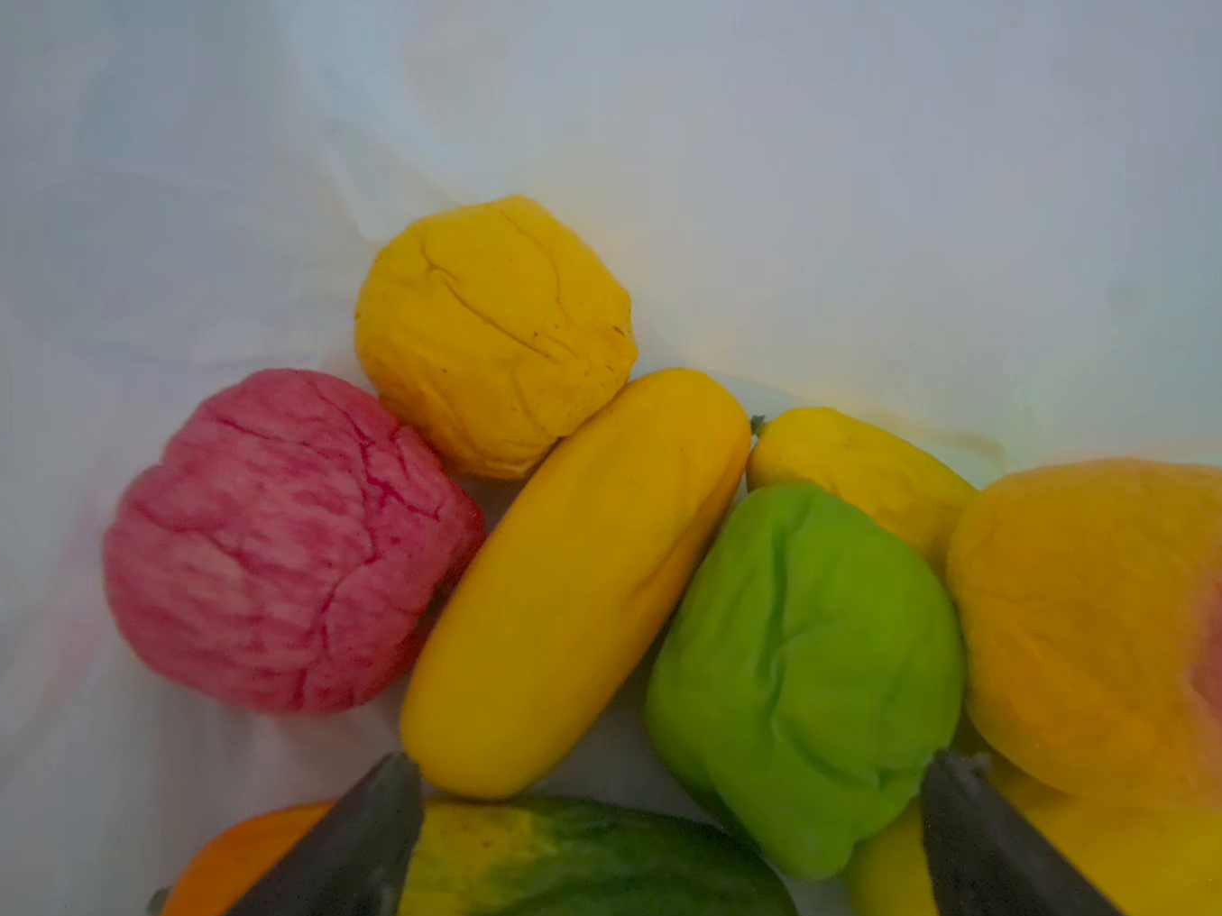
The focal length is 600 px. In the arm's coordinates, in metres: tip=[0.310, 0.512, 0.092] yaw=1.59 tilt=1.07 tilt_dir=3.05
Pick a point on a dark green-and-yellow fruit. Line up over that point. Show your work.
Dark green-and-yellow fruit: at (598, 886)
Going straight down, the gripper lands at: (621, 805)
Offset right in the picture ~ -0.005 m
Offset up in the picture ~ -0.014 m
Picture right, in the arm's axes = (cos(yaw), sin(yaw)) = (cos(1.59), sin(1.59)) = (-0.019, 1.000)
Picture up, in the arm's axes = (-sin(yaw), cos(yaw)) = (-1.000, -0.019)
Move = offset right * picture right + offset up * picture up = -0.005 * (-0.019, 1.000) + (-0.014) * (-1.000, -0.019) = (0.014, -0.005) m
Target = tip + move = (0.310, 0.512) + (0.014, -0.005) = (0.324, 0.507) m
Length of the move = sqrt(0.014**2 + (-0.005)**2) = 0.015 m
Lined up before moving (within 0.02 m)? 0.015 < 0.02, so yes
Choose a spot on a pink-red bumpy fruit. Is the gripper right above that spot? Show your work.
Pink-red bumpy fruit: at (289, 540)
Going straight down, the gripper lands at: (621, 805)
Offset right in the picture ~ -0.072 m
Offset up in the picture ~ 0.040 m
Picture right, in the arm's axes = (cos(yaw), sin(yaw)) = (cos(1.59), sin(1.59)) = (-0.019, 1.000)
Picture up, in the arm's axes = (-sin(yaw), cos(yaw)) = (-1.000, -0.019)
Move = offset right * picture right + offset up * picture up = -0.072 * (-0.019, 1.000) + 0.040 * (-1.000, -0.019) = (-0.039, -0.073) m
Target = tip + move = (0.310, 0.512) + (-0.039, -0.073) = (0.271, 0.439) m
Length of the move = sqrt((-0.039)**2 + (-0.073)**2) = 0.083 m
Lined up (within 0.02 m)? 0.083 >= 0.02, so no
